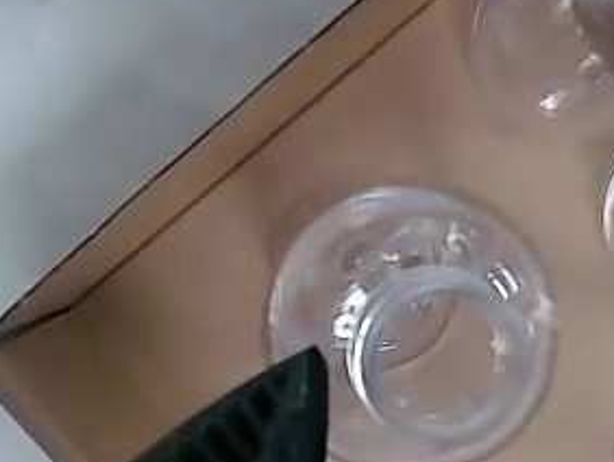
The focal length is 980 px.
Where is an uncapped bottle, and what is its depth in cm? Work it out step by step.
Location: (416, 334)
Edge pixels: (343, 200), (493, 451)
Size in pixels = √((493 - 343)² + (451 - 200)²) = 292 px
Physical size ≈ 6.8 cm
Distance = focal length · physical size / size in pixels = 980 · 6.8 / 292 = 22.8 cm
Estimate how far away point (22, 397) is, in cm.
17.1
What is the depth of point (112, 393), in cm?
20.6
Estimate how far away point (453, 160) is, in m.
0.223
